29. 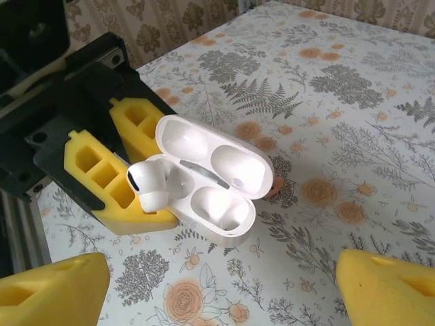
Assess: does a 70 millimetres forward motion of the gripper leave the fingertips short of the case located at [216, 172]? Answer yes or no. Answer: No
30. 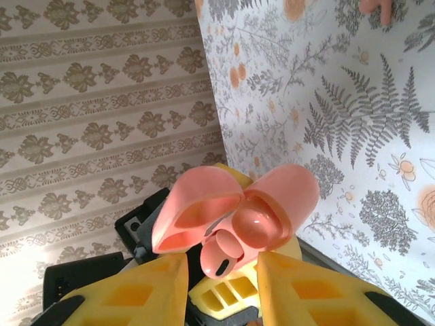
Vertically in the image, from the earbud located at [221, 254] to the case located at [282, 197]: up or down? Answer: Up
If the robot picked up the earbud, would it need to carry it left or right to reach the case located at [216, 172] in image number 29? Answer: Right
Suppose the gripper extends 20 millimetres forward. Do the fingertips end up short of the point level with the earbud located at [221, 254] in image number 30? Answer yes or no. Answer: No
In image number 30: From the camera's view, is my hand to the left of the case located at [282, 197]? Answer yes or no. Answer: Yes
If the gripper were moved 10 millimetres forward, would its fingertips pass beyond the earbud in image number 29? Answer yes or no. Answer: No
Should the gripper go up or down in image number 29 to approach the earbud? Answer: Up
